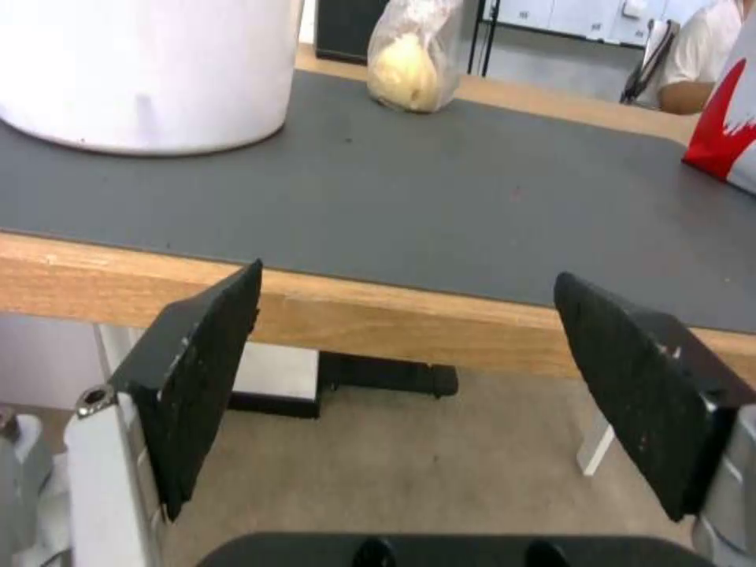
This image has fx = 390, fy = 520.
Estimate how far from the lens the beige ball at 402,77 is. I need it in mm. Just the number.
408
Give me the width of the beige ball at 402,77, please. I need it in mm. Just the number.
74
